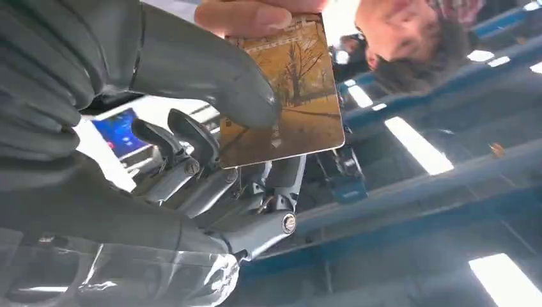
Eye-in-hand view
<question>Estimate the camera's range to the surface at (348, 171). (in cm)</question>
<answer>212.1 cm</answer>
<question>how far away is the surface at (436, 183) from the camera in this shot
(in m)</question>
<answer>2.100 m</answer>
